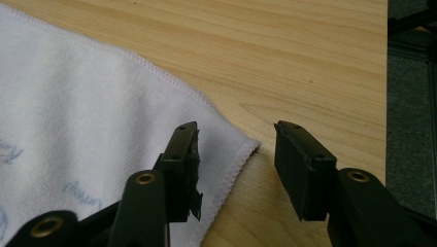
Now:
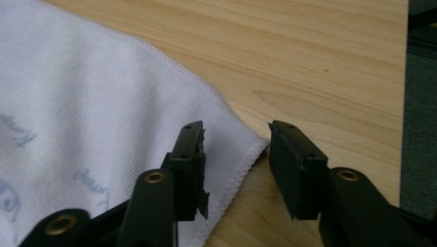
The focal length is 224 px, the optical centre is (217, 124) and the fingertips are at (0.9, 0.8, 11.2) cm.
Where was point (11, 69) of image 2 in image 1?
out of view
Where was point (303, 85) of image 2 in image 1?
[288, 97]
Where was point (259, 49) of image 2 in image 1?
[244, 62]
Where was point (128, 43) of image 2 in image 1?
[115, 55]
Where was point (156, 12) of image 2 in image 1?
[142, 27]
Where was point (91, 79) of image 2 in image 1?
[78, 91]
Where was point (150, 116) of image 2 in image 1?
[141, 125]
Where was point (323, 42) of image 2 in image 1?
[307, 54]
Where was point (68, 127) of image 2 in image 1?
[55, 140]
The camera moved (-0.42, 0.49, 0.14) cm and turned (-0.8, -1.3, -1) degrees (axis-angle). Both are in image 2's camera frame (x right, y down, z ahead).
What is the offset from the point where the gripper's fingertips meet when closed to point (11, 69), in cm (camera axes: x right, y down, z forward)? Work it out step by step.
In image 1: out of view, so can't triangulate
Depth ≈ 13.6 cm
Right of the camera = (x - centre x) * depth / focal length = (11 - 217) * 13.6 / 224 = -12.5 cm
Down from the camera = (y - centre y) * depth / focal length = (69 - 124) * 13.6 / 224 = -3.3 cm
Offset = (right, down, depth) - fingertips = (-12.5, -3.3, 13.6) - (0.9, 0.8, 11.2) = (-13.4, -4.1, 2.4) cm
Between the fingers? no
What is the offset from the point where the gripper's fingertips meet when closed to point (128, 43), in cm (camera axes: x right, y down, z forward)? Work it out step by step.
In image 1: (115, 55)
Lens distortion: small
With the camera's turn undone = (115, 55) rotated by (0.8, 1.3, 1) degrees = (122, 51)
Parallax in y = 51 - 43 = 8 px, too small to triangulate
Depth ≈ 13.9 cm
Right of the camera = (x - centre x) * depth / focal length = (128 - 217) * 13.9 / 224 = -5.5 cm
Down from the camera = (y - centre y) * depth / focal length = (43 - 124) * 13.9 / 224 = -5.0 cm
Offset = (right, down, depth) - fingertips = (-5.5, -5.0, 13.9) - (0.9, 0.8, 11.2) = (-6.4, -5.8, 2.7) cm
Between the fingers? no
